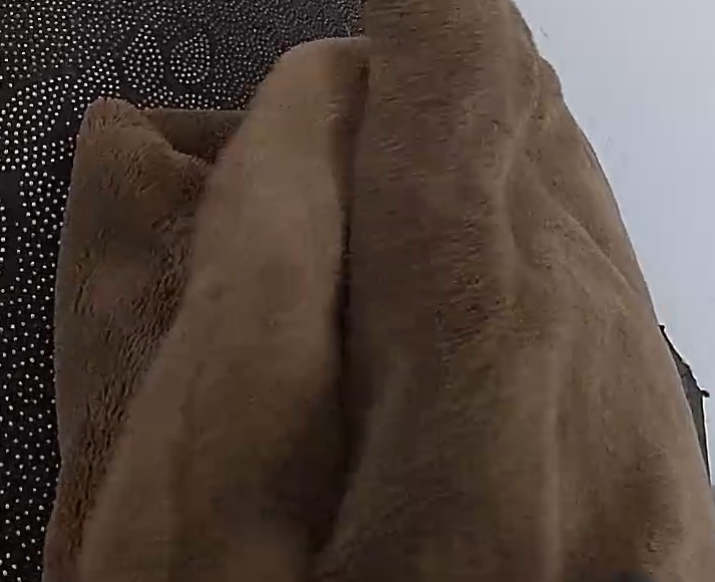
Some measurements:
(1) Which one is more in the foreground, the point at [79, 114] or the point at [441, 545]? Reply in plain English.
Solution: Of the two, the point at [79, 114] and the point at [441, 545], the one nearest the camera is the point at [441, 545].
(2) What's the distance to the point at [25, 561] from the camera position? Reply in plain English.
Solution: The point at [25, 561] is at a depth of 11.3 centimeters.
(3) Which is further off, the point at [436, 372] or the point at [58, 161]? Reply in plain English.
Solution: From the camera's viewpoint, the farther of the point at [436, 372] and the point at [58, 161] is the point at [58, 161].
